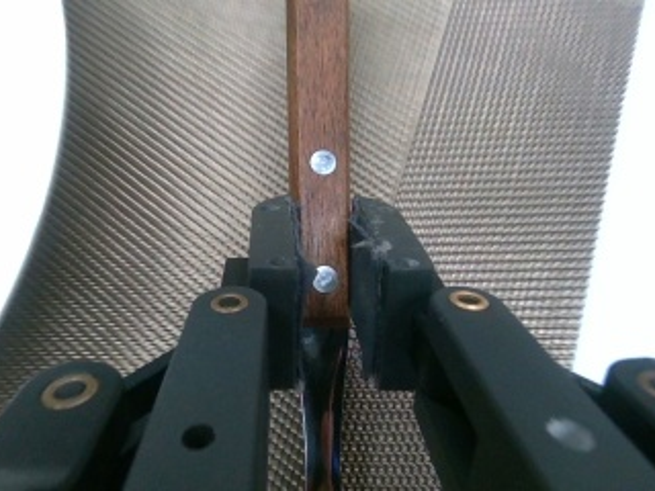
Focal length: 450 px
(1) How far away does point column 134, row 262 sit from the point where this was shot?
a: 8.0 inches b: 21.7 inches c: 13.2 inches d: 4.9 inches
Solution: d
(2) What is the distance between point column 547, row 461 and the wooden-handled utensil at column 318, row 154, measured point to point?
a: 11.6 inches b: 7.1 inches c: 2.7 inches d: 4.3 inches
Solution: c
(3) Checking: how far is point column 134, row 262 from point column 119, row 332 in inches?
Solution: 0.8 inches
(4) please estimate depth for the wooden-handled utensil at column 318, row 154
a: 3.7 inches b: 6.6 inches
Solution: a
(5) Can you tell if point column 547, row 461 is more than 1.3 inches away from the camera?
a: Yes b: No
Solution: a
